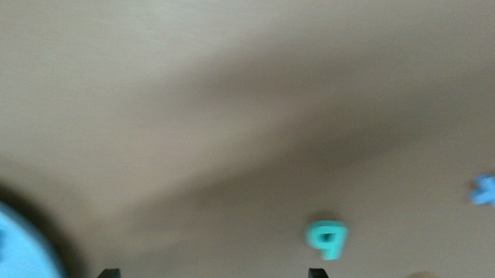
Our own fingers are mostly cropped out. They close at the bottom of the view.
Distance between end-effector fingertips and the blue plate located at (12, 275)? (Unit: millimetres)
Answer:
Around 197 mm.
